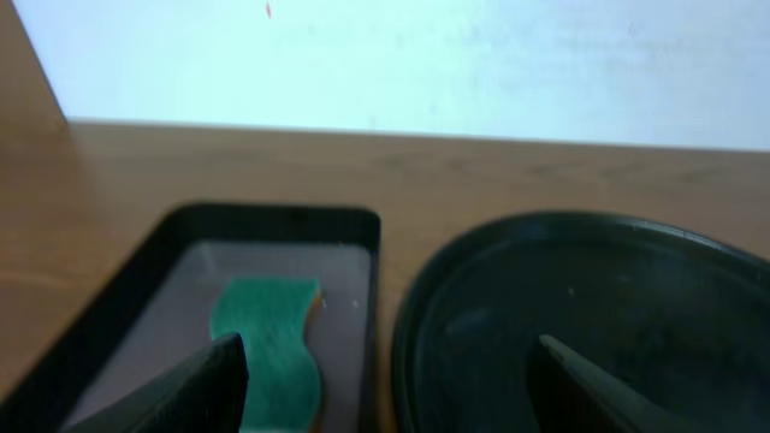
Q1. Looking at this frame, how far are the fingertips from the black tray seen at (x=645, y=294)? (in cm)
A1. Approximately 31.5cm.

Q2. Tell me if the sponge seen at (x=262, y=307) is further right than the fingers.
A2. No.

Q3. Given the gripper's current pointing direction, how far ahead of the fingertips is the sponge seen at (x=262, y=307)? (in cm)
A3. Approximately 14.1cm.

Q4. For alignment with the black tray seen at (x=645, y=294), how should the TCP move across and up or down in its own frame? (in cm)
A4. 21.5cm right; 12.8cm down.

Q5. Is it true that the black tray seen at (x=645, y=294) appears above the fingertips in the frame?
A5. Yes.

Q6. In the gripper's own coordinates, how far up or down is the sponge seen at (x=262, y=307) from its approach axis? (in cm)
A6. 10.0cm down.

